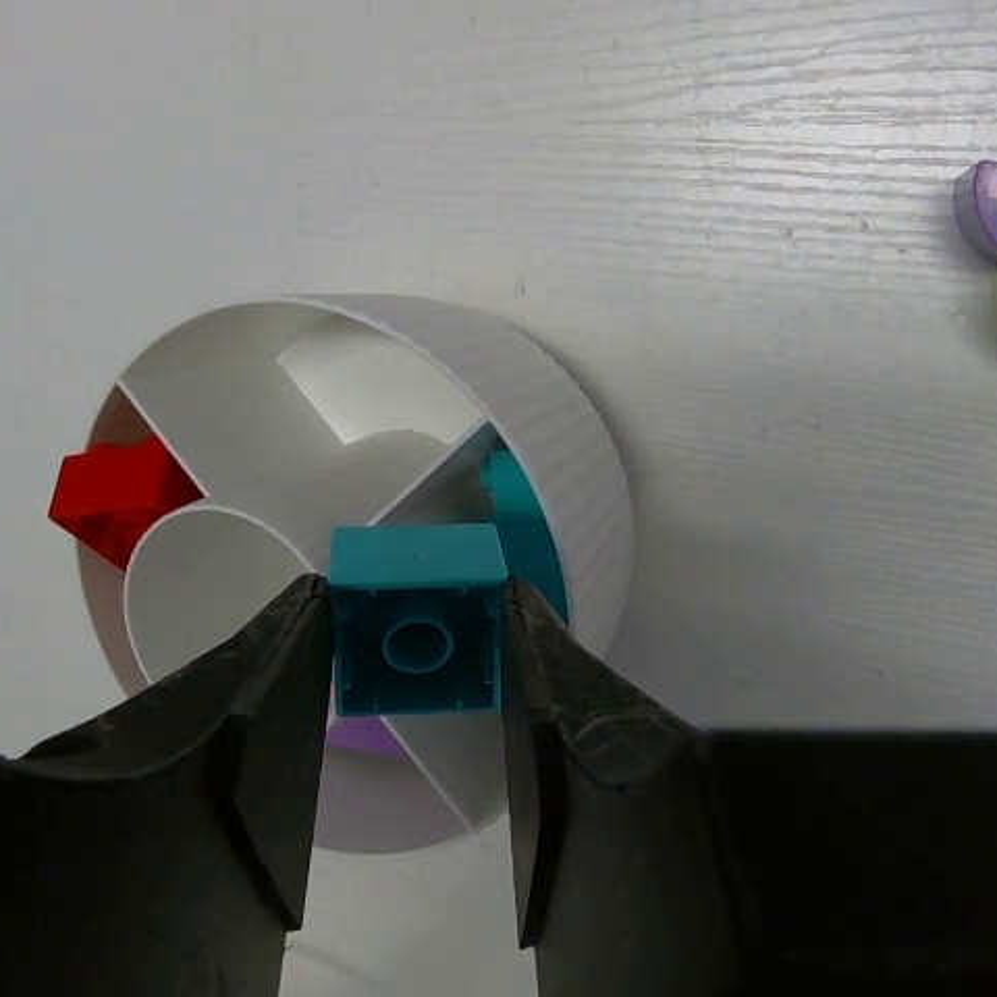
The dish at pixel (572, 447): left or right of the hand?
Should be right.
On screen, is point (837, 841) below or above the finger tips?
In the 2D image, point (837, 841) is below the finger tips.
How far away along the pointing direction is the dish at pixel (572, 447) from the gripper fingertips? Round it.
Roughly 0.06 meters ahead of the tips.
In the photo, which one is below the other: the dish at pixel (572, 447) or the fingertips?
In the photo, the fingertips are below the dish at pixel (572, 447).
